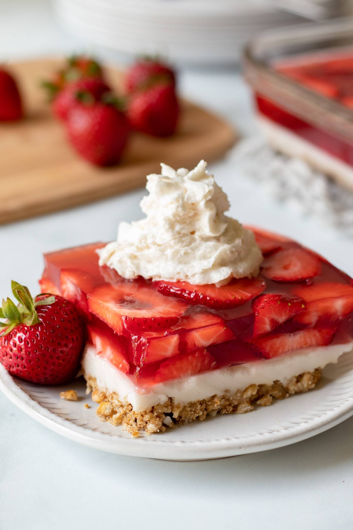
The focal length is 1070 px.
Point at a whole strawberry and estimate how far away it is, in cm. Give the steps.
Position in the image: (98, 132)
Opposite edges: (77, 105), (119, 159)
Apparent size = sqrt((119 - 77)^2 + (159 - 105)^2) = 68 px
Real size ≈ 3.7 cm
Depth = focal length * real size / apparent size = 1070 * 3.7 / 68 = 58.2 cm
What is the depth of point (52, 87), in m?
0.665
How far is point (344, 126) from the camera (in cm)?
50.9
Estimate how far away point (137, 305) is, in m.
0.365
